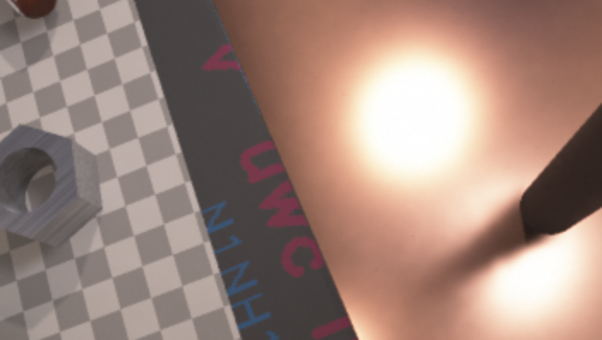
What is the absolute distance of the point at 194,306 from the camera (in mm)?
180

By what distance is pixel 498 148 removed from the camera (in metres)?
1.028

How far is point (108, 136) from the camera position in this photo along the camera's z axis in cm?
20.0

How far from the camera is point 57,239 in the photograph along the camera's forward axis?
0.186 m

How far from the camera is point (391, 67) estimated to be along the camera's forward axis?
109.4cm

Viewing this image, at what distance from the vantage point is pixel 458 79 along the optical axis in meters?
1.072

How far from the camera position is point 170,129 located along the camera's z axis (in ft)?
0.650

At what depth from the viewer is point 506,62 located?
1070 millimetres

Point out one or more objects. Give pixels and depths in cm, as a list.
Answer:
- nut (16, 176): 19.2 cm
